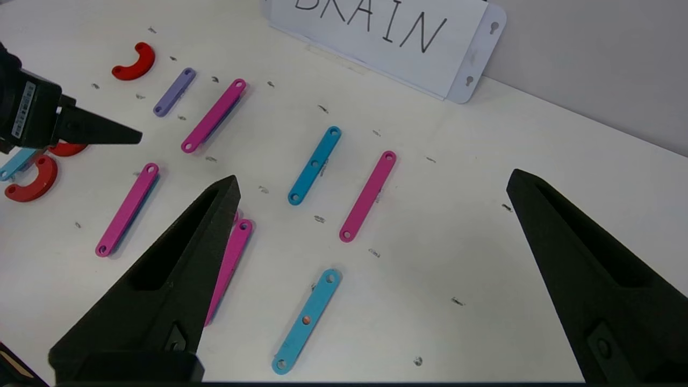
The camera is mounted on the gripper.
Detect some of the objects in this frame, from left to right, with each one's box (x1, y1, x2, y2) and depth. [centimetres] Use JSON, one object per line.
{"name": "blue plastic strip", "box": [0, 148, 43, 181], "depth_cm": 47.2}
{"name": "red curved plastic piece", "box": [5, 155, 58, 202], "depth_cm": 46.8}
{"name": "red curved plastic piece", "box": [48, 142, 87, 157], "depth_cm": 47.9}
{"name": "pink plastic strip", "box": [95, 163, 159, 257], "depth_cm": 43.1}
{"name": "red curved plastic piece", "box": [112, 42, 155, 81], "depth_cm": 52.6}
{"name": "purple plastic strip", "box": [153, 68, 196, 117], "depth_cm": 50.1}
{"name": "pink plastic strip", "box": [181, 78, 246, 153], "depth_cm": 47.4}
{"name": "pink plastic strip", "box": [204, 219, 253, 326], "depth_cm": 41.2}
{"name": "white paper sign", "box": [270, 0, 487, 98], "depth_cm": 44.4}
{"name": "blue plastic strip", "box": [272, 269, 341, 375], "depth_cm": 36.5}
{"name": "blue plastic strip", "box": [288, 126, 341, 205], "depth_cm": 43.3}
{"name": "pink plastic strip", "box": [339, 150, 397, 242], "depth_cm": 41.1}
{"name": "white plastic board", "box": [446, 4, 507, 104], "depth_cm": 40.9}

